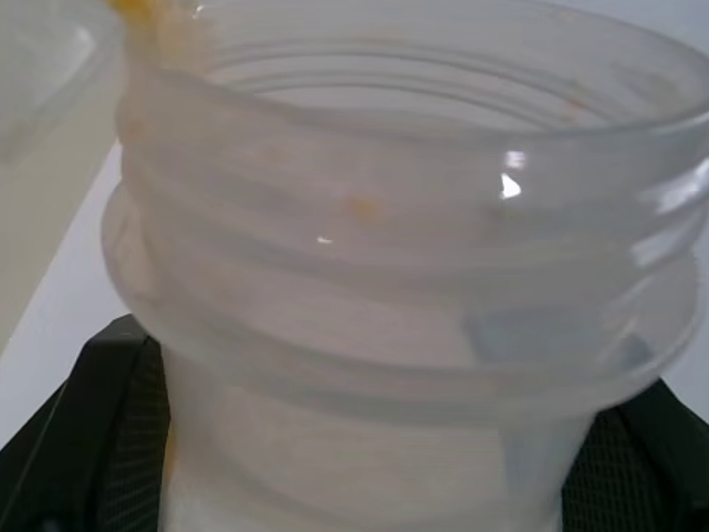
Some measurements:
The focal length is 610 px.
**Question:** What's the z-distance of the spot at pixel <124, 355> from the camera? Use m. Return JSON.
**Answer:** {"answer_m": 0.068}

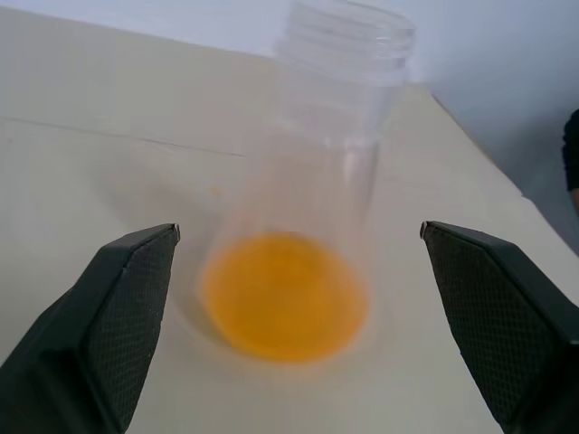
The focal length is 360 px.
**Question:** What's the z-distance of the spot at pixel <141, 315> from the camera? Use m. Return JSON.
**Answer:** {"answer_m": 0.074}

